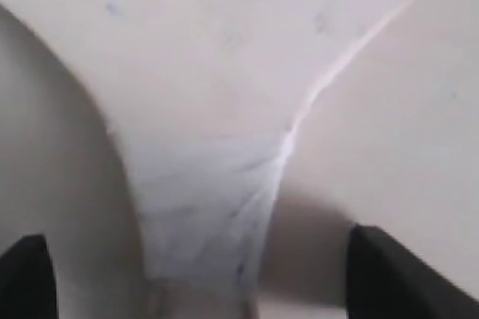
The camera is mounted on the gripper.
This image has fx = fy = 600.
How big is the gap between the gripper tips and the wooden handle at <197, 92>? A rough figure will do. Around 4 cm, I'd say.
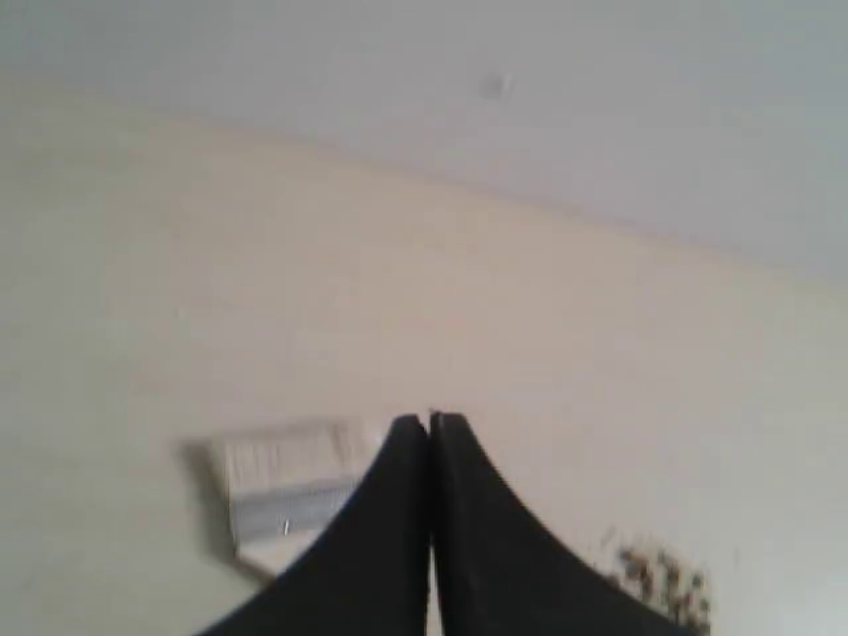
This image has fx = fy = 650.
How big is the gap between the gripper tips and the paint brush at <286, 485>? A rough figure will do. Around 29 cm, I'd say.
